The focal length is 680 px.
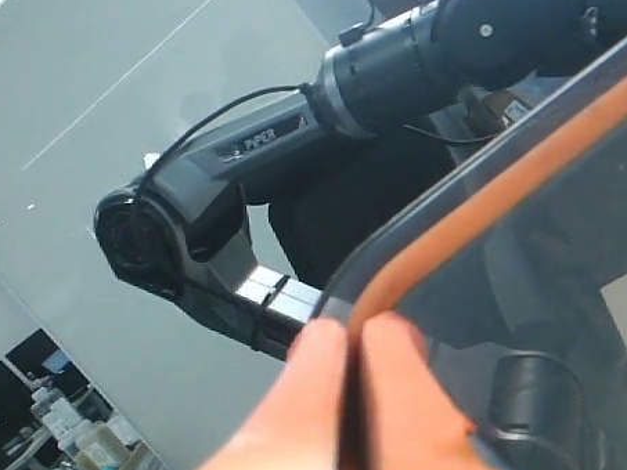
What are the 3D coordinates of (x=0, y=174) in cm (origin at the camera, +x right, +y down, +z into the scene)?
(-83.5, -16.5, 189.9)

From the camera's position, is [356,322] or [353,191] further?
[353,191]

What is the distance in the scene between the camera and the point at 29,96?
1812 millimetres

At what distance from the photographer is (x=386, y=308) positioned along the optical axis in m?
0.118

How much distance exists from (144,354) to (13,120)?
723 millimetres

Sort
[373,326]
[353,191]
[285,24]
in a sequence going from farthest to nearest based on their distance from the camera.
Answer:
[285,24] > [353,191] > [373,326]

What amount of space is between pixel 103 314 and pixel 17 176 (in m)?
0.440

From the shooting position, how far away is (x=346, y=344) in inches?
4.16

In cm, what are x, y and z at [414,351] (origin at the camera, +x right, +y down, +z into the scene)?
(1.5, 1.7, 10.3)

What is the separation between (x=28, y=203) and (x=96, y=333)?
405 millimetres

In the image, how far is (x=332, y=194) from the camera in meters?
1.214

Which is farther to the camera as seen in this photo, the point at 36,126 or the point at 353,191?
the point at 36,126

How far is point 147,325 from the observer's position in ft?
6.440

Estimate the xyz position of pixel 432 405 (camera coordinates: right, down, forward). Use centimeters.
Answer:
(1.5, 2.2, 8.8)

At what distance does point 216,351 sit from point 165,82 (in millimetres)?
749

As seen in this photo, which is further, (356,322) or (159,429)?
(159,429)

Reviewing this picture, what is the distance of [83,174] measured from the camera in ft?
6.087

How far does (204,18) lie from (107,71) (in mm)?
290

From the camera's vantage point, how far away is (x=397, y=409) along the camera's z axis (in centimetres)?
8.7

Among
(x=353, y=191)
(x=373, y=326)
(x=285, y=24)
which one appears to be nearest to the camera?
(x=373, y=326)

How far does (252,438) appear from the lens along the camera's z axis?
0.081 m

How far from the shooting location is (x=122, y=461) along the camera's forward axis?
217.8 cm

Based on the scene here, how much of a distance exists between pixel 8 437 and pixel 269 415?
4051mm
